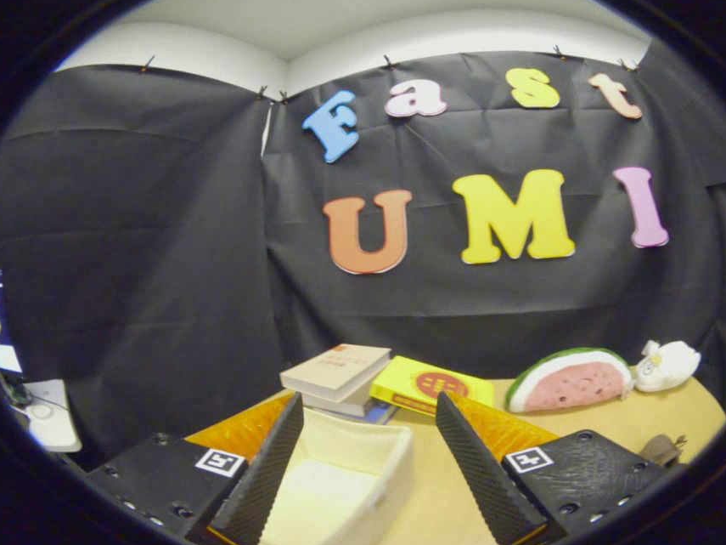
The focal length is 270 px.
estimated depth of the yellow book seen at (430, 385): 21.2 in
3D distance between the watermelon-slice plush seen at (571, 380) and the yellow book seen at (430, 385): 12.6 in
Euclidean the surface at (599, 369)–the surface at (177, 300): 50.0 in
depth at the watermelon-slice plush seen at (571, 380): 15.8 in
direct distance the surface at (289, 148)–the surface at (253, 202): 13.0 in
